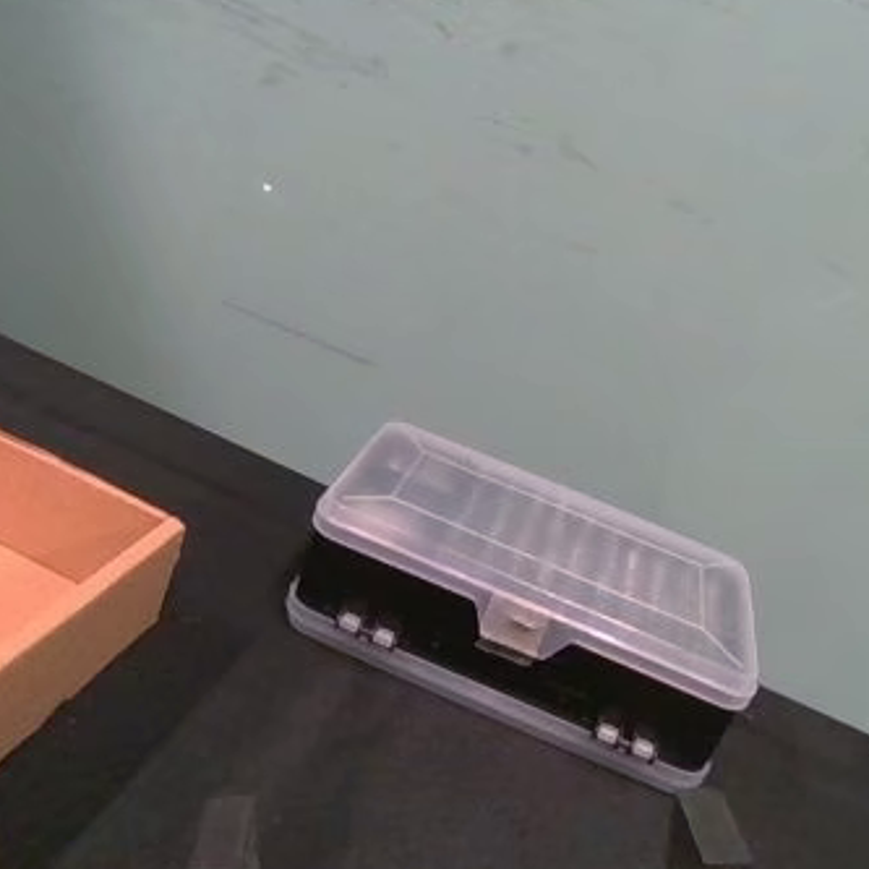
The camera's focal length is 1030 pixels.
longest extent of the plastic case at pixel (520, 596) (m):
0.149
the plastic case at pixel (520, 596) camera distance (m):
0.330
